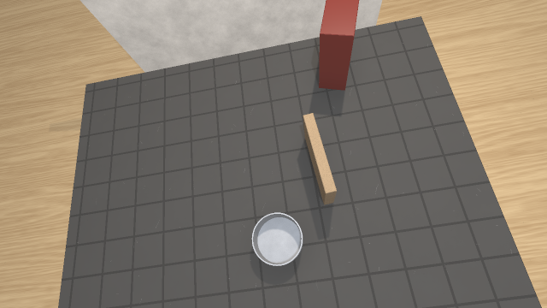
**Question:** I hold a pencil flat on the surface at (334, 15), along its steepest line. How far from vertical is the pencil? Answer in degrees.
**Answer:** 90

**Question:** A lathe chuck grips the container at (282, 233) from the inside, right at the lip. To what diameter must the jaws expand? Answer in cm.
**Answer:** 7.5

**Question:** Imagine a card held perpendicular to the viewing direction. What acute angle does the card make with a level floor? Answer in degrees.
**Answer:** 22

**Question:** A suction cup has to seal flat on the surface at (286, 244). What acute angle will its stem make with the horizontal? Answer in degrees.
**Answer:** 90

